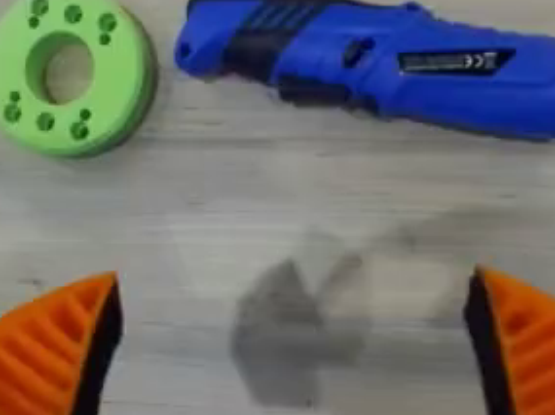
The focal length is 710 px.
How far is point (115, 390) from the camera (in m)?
0.379
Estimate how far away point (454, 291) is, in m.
0.354
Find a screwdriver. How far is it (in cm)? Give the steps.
Pixel: (394, 61)
Edge pixels: (408, 116), (425, 9)
Span in the image = √((425 - 408)² + (116 - 9)²) = 108 px
Real span ≈ 4.9 cm
Distance from the camera = focal length · real span / span in the image = 710 · 4.9 / 108 = 32.2 cm
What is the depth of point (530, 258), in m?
0.350
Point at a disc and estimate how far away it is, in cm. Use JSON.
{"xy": [69, 69], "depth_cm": 38.3}
